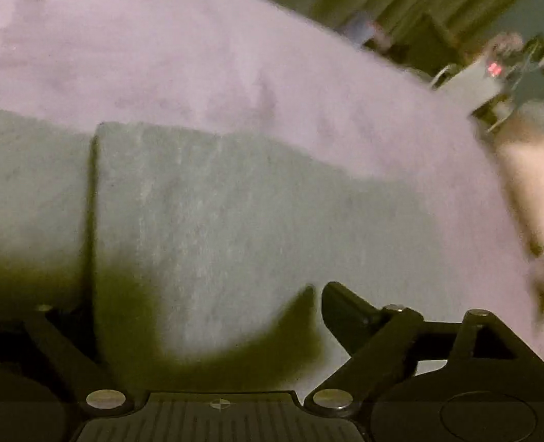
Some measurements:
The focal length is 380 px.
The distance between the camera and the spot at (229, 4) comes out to 33cm.
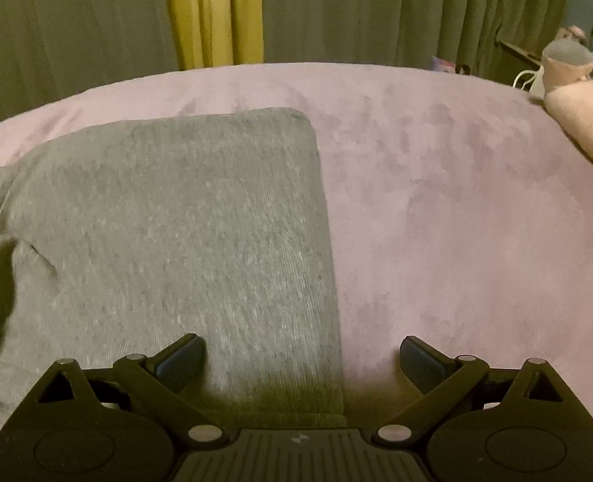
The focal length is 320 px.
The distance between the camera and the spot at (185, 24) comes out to 87cm.
